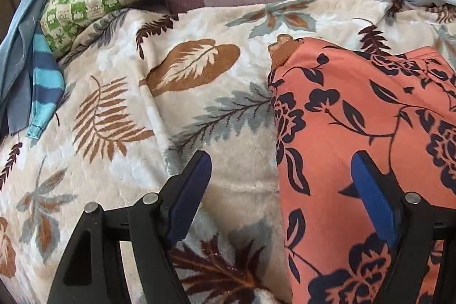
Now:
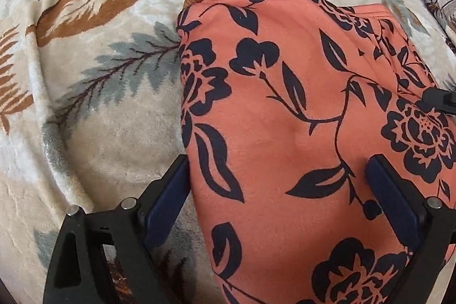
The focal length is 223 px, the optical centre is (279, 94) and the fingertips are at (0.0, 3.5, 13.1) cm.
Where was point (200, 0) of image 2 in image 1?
[283, 64]
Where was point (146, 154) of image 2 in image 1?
[246, 173]
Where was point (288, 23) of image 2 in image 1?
[345, 76]
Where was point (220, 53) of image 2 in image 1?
[298, 100]
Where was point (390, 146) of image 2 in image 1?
[432, 161]
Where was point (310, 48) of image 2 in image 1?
[363, 91]
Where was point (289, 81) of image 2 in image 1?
[349, 112]
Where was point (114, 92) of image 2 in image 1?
[222, 132]
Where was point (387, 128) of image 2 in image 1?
[430, 146]
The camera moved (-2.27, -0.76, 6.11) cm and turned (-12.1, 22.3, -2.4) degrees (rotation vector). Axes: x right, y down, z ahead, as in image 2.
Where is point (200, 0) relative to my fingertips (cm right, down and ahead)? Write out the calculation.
Same point in image 1: (283, 64)
Lens distortion: too large to triangulate
Depth ≈ 13.6 cm
Right of the camera ≈ -5.4 cm
Down from the camera ≈ -6.5 cm
From the fingertips = (right, down, depth) - fingertips = (-5.4, -6.5, 13.6) - (0.0, 3.5, 13.1) = (-5.4, -10.0, 0.5) cm
Would closing now pinch that exact spot? no
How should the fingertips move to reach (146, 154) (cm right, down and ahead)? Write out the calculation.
Same point in image 1: (246, 173)
Lens distortion: too large to triangulate
Depth ≈ 12.0 cm
Right of the camera ≈ -8.5 cm
Down from the camera ≈ 3.8 cm
From the fingertips = (right, down, depth) - fingertips = (-8.5, 3.8, 12.0) - (0.0, 3.5, 13.1) = (-8.5, 0.3, -1.1) cm
Would closing now pinch that exact spot? no
